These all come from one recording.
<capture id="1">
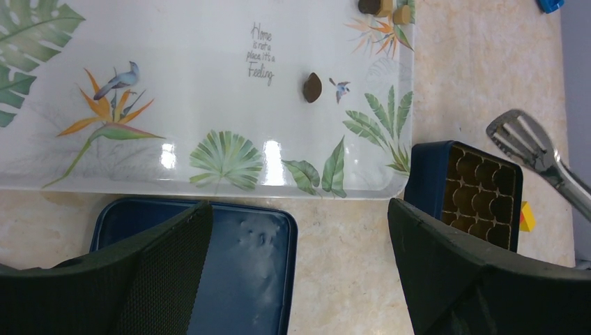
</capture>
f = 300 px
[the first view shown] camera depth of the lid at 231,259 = 30.2 centimetres
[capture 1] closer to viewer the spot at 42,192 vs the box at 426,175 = The spot at 42,192
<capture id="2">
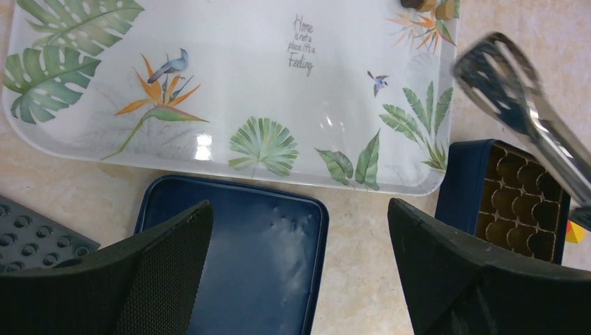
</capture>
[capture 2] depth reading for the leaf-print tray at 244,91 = 30.1 centimetres
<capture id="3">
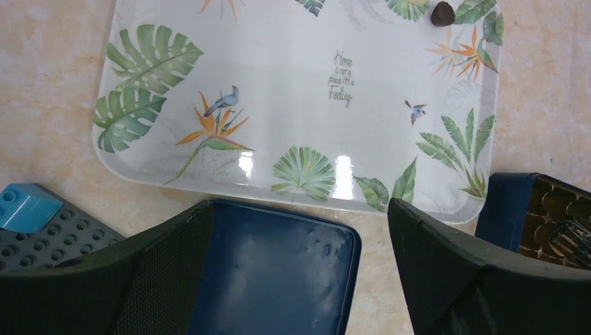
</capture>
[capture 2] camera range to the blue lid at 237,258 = 30.3 centimetres
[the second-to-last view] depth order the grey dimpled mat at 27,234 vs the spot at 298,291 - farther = The spot at 298,291
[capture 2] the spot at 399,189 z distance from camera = 36.8 centimetres
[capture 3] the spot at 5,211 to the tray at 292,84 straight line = 27.4 centimetres
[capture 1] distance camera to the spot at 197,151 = 28.4 centimetres
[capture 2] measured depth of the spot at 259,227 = 31.2 centimetres
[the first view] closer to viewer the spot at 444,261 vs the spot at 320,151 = The spot at 444,261
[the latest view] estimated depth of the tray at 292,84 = 33.2 centimetres
